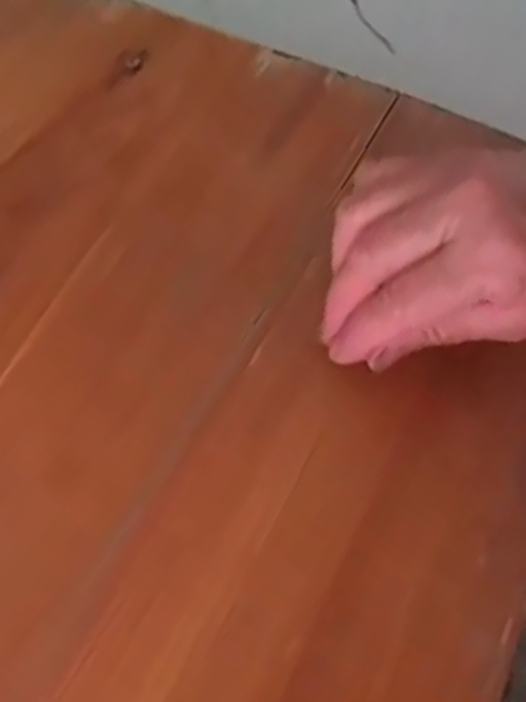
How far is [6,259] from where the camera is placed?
389mm

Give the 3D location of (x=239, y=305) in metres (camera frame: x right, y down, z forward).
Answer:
(-0.010, -0.020, 0.379)

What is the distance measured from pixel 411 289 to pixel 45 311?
16.1 cm

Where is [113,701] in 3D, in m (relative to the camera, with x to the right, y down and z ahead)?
(-0.051, 0.119, 0.315)

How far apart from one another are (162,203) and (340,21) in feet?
0.76

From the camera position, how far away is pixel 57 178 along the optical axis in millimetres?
415

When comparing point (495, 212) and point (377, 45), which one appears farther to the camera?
point (377, 45)

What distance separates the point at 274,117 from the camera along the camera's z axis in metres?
0.43

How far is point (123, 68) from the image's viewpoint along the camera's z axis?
45.7 cm

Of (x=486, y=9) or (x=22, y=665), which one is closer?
(x=22, y=665)

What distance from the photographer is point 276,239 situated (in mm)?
398

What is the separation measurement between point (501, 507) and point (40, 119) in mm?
290

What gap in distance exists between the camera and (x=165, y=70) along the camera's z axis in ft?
1.50

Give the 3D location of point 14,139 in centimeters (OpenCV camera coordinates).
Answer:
(-12.5, -10.6, 43.0)

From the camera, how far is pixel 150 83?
1.482ft

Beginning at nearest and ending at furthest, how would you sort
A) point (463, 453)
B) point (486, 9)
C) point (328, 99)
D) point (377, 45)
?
1. point (463, 453)
2. point (328, 99)
3. point (377, 45)
4. point (486, 9)

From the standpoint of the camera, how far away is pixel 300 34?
0.57 metres

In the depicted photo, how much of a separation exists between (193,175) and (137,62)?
0.290ft

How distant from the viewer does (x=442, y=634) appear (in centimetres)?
32.2

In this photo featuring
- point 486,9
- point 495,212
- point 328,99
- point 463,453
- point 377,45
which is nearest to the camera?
point 495,212

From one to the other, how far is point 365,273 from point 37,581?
0.17m

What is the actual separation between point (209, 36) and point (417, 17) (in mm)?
161

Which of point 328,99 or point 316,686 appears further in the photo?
point 328,99
